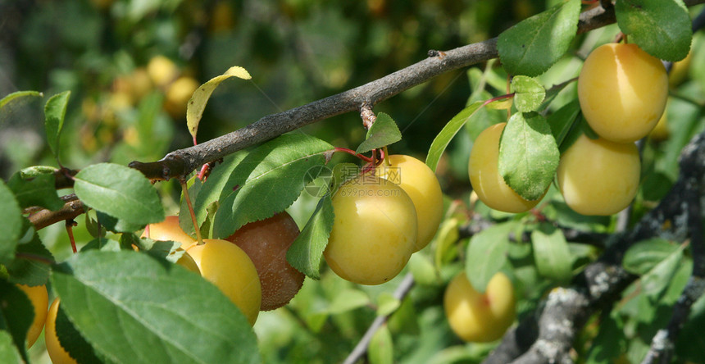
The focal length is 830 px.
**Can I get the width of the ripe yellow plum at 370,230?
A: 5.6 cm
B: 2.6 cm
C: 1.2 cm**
B

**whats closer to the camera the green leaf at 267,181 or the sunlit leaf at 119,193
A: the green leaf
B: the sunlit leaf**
B

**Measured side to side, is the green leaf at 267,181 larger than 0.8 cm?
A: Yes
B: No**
A

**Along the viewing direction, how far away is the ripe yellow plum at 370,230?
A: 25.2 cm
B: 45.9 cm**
A

